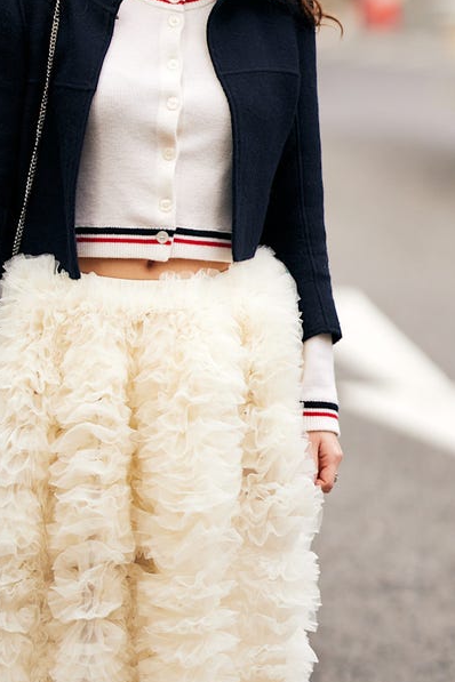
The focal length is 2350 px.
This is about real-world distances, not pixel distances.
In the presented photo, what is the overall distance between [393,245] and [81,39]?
881cm

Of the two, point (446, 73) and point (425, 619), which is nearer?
point (425, 619)

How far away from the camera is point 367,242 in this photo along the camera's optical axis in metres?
12.3

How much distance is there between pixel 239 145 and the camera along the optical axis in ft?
11.5

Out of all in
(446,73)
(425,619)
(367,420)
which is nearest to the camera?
(425,619)

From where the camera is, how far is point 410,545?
6544 mm

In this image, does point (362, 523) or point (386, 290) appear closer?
point (362, 523)

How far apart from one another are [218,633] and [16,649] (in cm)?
30

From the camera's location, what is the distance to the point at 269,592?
11.5ft

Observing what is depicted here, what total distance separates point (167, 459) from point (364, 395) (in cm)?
511

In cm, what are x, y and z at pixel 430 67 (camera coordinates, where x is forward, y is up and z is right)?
(2489, 288, 213)

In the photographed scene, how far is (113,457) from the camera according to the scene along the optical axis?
339 centimetres

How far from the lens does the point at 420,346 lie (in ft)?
30.9

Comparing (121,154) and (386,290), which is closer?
(121,154)

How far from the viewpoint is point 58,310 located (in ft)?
11.3

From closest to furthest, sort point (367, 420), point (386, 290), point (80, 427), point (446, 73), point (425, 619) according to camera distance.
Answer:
point (80, 427) < point (425, 619) < point (367, 420) < point (386, 290) < point (446, 73)

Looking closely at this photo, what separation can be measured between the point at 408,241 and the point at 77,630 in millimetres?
9024

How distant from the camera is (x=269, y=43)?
11.6 ft

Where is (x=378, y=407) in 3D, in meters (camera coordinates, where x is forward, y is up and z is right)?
(8.29, -0.23, 0.53)

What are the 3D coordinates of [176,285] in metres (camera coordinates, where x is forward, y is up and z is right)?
(3.48, 0.08, -0.08)

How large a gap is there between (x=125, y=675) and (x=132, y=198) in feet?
2.32

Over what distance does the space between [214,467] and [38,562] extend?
0.29m

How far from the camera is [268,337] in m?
3.50
